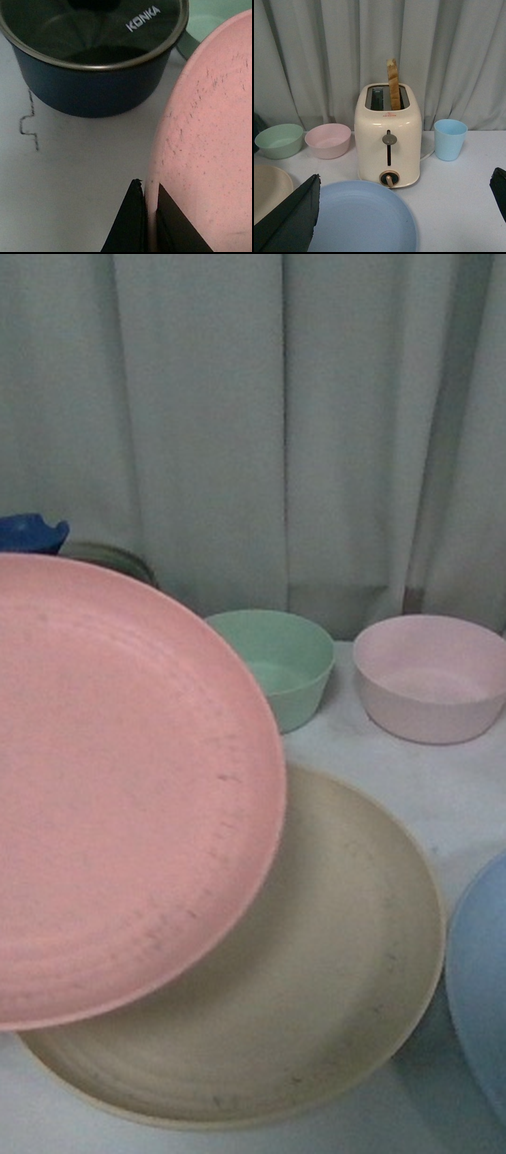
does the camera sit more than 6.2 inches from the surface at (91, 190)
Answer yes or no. Yes
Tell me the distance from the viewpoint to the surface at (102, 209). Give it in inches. 9.7 inches
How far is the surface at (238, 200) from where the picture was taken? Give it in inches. 5.2 inches
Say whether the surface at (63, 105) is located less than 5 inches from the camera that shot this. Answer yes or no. No
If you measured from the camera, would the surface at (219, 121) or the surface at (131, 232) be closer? The surface at (131, 232)
